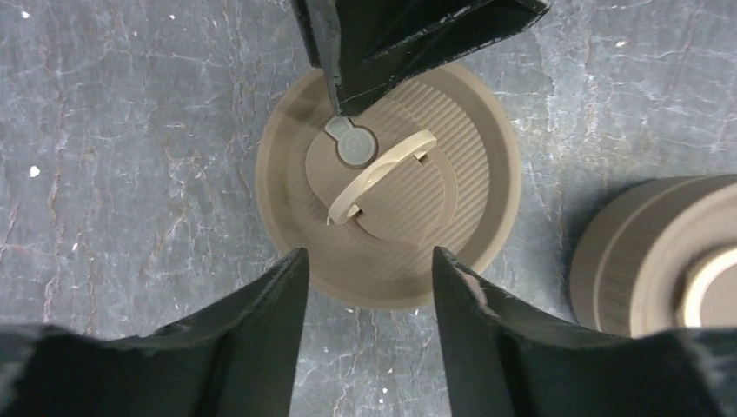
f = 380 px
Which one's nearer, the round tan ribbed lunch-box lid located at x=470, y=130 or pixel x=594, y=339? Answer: pixel x=594, y=339
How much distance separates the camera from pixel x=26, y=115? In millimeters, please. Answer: 240 millimeters
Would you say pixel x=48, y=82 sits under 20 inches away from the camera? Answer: yes
